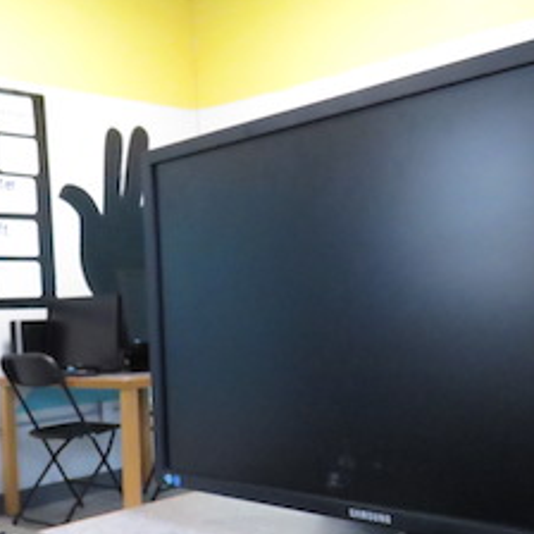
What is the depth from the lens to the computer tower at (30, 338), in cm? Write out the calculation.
Edge pixels: (9, 336), (51, 336)
Actual size parallel to the image plane ≈ 22.1 cm
Size in pixels = 51 − 9 = 42 px
Focal length ≈ 790 px
Distance = focal length × actual size ÷ size in pixels = 790 × 22.1 ÷ 42 = 415.7 cm
